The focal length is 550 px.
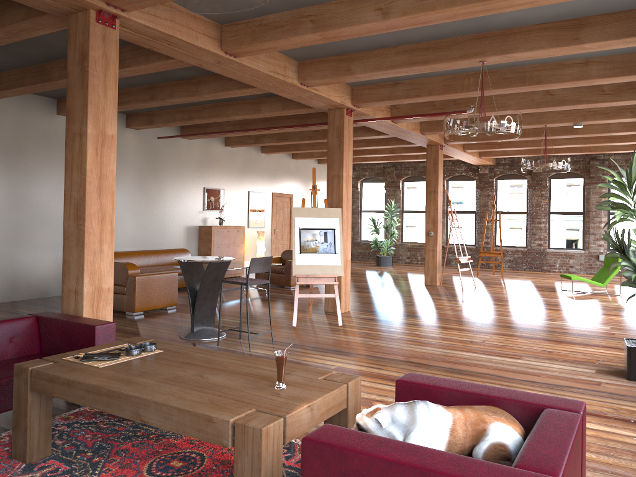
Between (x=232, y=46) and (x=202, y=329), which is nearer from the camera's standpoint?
(x=232, y=46)

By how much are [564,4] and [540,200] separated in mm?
11338

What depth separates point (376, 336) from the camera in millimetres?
6661

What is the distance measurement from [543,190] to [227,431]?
14857 millimetres

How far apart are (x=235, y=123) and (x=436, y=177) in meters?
4.50

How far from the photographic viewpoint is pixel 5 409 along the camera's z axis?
11.3 feet

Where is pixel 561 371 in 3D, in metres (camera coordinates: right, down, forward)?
(2.31, 1.50, 5.21)

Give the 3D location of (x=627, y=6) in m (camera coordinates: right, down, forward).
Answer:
(2.82, -1.88, 5.01)

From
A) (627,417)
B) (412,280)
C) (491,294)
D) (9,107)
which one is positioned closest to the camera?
(627,417)

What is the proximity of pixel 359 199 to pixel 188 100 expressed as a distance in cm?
1095

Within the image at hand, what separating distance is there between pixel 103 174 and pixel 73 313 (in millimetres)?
1172

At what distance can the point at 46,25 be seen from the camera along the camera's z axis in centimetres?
502

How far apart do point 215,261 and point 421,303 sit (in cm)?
439

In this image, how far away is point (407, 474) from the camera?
181cm

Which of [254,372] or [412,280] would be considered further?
[412,280]

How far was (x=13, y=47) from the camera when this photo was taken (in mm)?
6570

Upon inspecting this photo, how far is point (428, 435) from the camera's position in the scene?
7.31 feet

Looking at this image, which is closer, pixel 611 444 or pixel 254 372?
pixel 254 372

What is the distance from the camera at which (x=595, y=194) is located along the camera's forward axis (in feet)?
48.5

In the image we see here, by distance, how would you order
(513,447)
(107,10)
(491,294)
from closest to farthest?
(513,447) → (107,10) → (491,294)

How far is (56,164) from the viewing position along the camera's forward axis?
373 inches

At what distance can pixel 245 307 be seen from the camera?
8676 mm

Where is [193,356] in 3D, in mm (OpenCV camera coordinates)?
(-761, 875, 3363)
